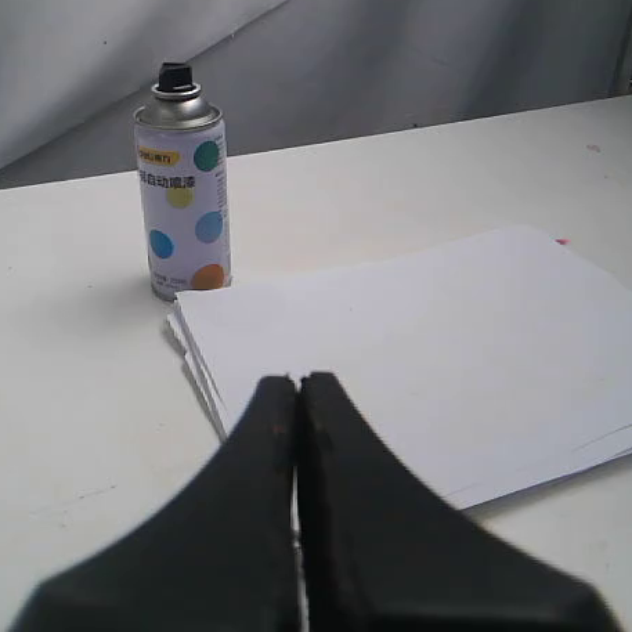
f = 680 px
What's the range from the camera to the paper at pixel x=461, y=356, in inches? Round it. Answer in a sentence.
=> The paper at pixel x=461, y=356 sits 17 inches from the camera.
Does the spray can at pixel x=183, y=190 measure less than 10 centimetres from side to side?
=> yes
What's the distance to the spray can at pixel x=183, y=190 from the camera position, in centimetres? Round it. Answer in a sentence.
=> The z-distance from the camera to the spray can at pixel x=183, y=190 is 44 centimetres.
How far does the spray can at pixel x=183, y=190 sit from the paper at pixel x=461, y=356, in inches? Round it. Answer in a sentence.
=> In the real scene, the paper at pixel x=461, y=356 and the spray can at pixel x=183, y=190 are separated by 8 inches, point to point.
